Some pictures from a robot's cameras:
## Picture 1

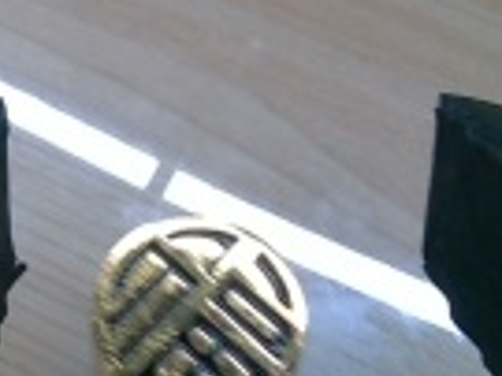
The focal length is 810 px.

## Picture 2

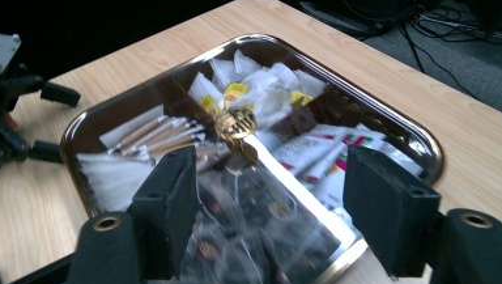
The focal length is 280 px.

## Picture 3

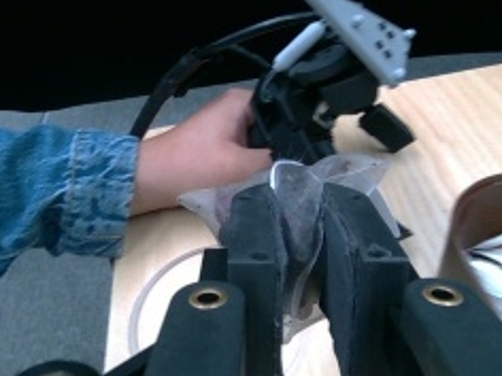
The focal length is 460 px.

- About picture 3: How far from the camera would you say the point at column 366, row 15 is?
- 9.4 inches
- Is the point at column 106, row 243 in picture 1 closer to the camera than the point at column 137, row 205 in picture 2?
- no
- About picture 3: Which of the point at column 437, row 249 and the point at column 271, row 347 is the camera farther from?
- the point at column 437, row 249
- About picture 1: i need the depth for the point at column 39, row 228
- 6.4 inches
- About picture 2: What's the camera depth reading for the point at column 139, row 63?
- 16.6 inches
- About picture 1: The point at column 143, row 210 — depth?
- 6.5 inches
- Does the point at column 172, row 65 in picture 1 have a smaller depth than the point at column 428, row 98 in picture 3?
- yes
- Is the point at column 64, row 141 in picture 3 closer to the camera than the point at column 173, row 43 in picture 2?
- yes
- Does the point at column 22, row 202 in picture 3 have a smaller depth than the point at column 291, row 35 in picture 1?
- no
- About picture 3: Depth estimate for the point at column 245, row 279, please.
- 3.0 inches
